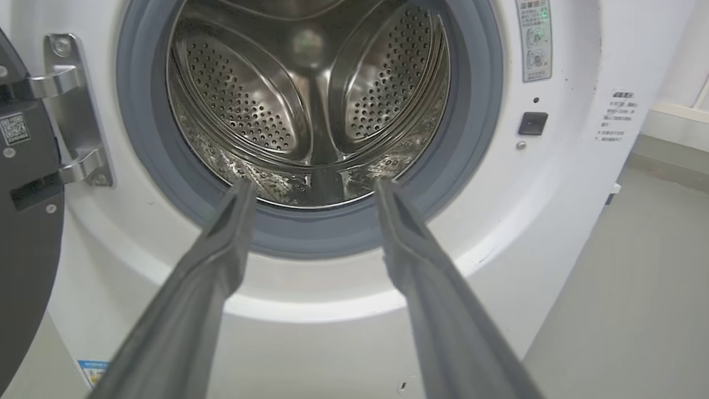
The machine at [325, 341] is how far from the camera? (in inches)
18.0 inches from the camera.
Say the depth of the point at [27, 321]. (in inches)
Somewhere near 10.9 inches.
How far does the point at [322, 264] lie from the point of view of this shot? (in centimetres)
Depth: 41.2 centimetres.
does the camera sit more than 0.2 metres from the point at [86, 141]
Yes
